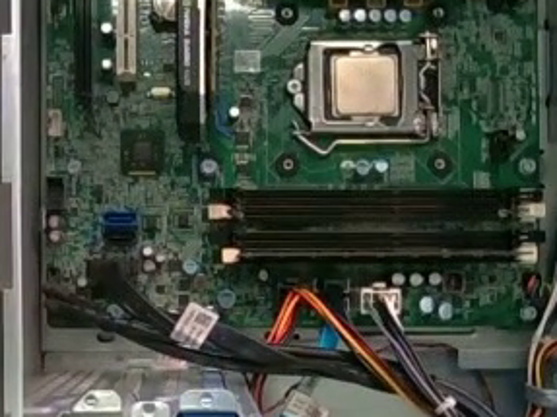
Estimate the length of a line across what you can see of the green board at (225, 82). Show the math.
Physical size ≈ 24.2 cm
Opposite edges: (48, 79), (539, 89)
Size in pixels = √((539 - 48)² + (89 - 79)²) = 491 px
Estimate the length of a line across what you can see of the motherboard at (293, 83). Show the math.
Physical size ≈ 24.3 cm
Opposite edges: (45, 83), (538, 83)
Size in pixels = 538 - 45 = 493 px
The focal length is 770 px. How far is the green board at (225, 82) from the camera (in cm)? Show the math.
Distance = focal length × physical size / size in pixels = 770 × 24.2 / 491 = 38.0 cm
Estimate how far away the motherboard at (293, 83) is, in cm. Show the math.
Distance = focal length × physical size / size in pixels = 770 × 24.3 / 493 = 38.0 cm
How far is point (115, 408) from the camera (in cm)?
23.8
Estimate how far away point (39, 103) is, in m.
0.38
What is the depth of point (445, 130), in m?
0.38
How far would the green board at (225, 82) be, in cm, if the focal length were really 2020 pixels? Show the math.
Distance = focal length × physical size / size in pixels = 2020 × 24.2 / 491 = 99.6 cm
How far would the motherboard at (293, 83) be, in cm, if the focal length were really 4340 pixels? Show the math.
Distance = focal length × physical size / size in pixels = 4340 × 24.3 / 493 = 213.9 cm
